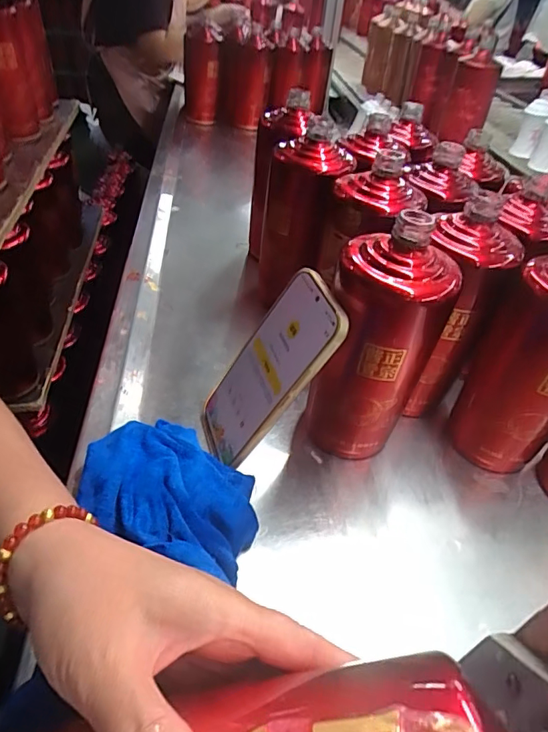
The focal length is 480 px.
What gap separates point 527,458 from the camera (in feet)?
1.312

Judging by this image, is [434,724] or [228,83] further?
[228,83]

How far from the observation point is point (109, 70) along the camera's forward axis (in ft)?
4.177

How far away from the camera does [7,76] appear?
607 mm

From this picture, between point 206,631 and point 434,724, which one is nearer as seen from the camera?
point 434,724

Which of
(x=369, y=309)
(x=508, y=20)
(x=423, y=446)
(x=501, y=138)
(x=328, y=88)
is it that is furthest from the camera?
(x=508, y=20)

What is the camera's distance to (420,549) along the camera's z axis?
0.360 meters

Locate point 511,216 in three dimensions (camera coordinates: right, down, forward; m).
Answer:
(0.195, -0.122, 0.394)

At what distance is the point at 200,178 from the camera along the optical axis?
1.015 m

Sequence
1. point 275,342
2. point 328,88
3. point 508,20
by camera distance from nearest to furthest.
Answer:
point 275,342, point 328,88, point 508,20

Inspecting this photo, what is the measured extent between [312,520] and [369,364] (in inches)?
4.95

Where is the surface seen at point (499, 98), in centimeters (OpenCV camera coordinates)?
(48.0, -56.8, 102.4)

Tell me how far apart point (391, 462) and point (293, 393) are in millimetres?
133

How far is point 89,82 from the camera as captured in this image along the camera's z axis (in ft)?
4.611

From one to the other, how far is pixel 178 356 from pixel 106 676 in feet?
1.120

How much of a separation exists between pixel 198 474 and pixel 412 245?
0.695 feet

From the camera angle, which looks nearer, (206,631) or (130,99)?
(206,631)

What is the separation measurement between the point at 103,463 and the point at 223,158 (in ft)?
2.723

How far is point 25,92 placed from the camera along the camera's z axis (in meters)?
0.646

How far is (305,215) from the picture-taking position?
0.464 meters

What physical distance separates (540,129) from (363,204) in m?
0.649

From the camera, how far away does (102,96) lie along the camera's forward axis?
4.567ft

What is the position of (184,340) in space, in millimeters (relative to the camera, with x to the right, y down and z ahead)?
(-94, -27, 505)
